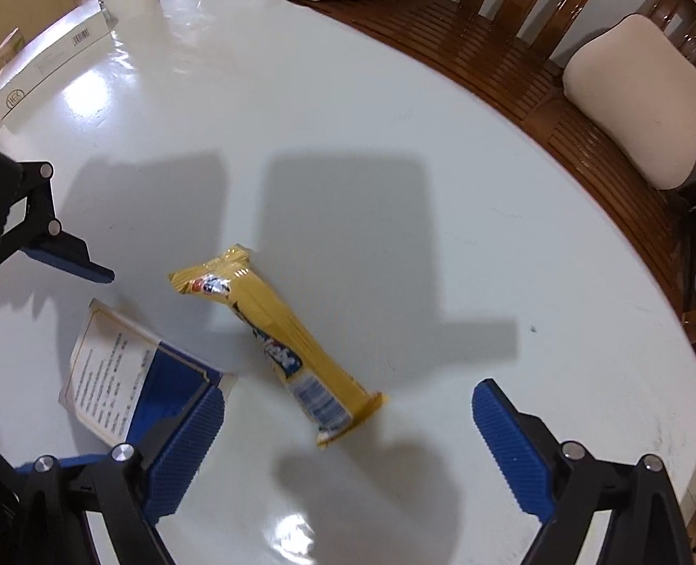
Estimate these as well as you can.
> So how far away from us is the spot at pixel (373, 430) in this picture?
Estimated at 14 centimeters.
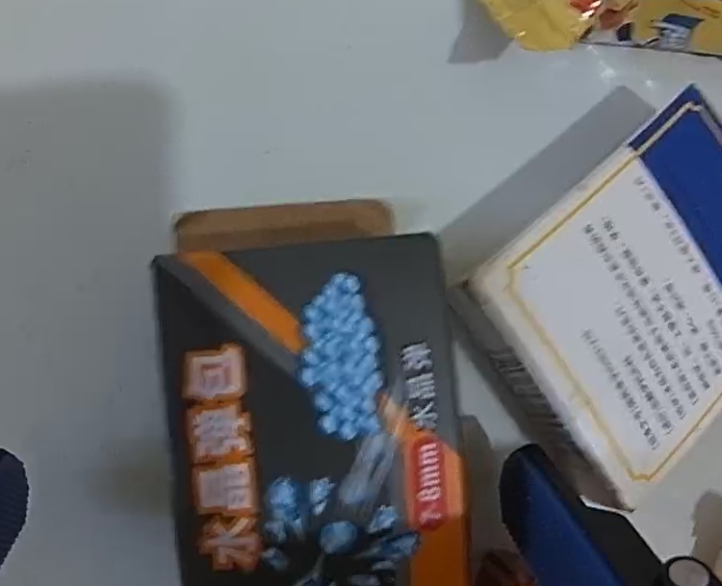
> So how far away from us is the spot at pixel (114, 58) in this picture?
Estimated at 12 centimeters.
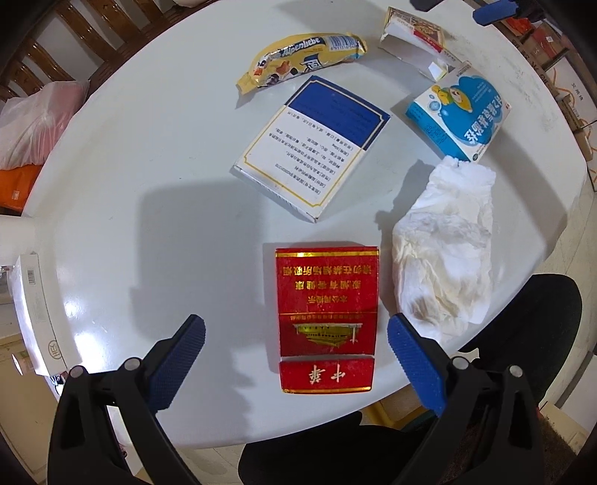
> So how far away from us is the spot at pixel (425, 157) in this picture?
Estimated at 13 centimeters.
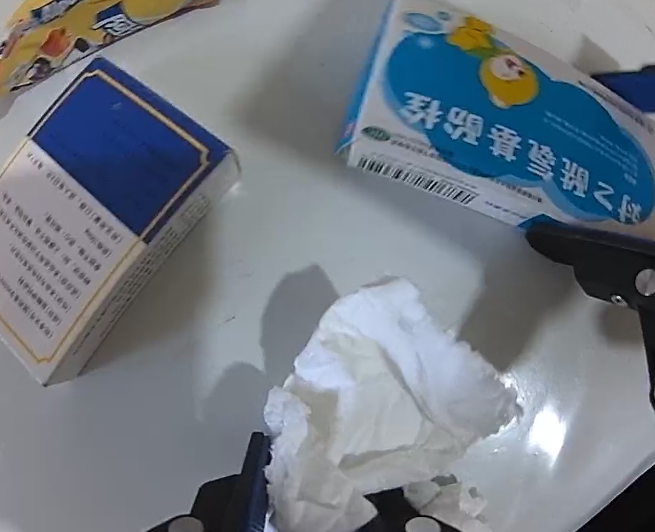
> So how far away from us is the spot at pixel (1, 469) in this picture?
Estimated at 11 centimeters.
